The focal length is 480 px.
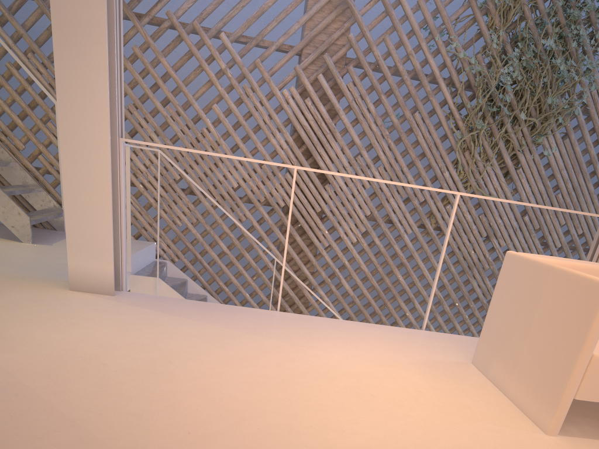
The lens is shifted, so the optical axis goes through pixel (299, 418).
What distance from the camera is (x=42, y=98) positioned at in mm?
2534

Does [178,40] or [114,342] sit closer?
[114,342]

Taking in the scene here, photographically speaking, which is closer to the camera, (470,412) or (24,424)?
(24,424)

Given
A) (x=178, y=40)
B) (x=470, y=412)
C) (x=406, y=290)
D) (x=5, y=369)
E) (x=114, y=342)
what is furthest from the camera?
(x=406, y=290)

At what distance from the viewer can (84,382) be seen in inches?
40.1

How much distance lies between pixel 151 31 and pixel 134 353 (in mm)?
3846

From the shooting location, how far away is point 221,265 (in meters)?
2.98

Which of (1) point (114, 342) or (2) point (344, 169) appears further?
(2) point (344, 169)

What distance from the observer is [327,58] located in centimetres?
258

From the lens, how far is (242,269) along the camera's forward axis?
9.90 feet

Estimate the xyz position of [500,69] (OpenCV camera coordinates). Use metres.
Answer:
(1.14, -1.97, 2.72)

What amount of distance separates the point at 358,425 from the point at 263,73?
8.01 ft

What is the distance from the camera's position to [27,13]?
364 centimetres

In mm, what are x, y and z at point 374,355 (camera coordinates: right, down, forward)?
(230, -190, 1472)

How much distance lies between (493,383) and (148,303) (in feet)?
3.74

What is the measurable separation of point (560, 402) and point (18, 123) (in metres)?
2.92

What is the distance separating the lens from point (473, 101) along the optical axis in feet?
13.1

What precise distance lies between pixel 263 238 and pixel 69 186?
5.17 feet

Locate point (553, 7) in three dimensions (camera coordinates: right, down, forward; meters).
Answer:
(1.37, -2.22, 2.60)

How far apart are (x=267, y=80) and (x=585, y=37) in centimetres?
178

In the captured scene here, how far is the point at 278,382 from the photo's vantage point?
117cm

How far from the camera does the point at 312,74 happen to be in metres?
2.68

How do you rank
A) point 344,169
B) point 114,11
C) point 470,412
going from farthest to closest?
1. point 344,169
2. point 114,11
3. point 470,412
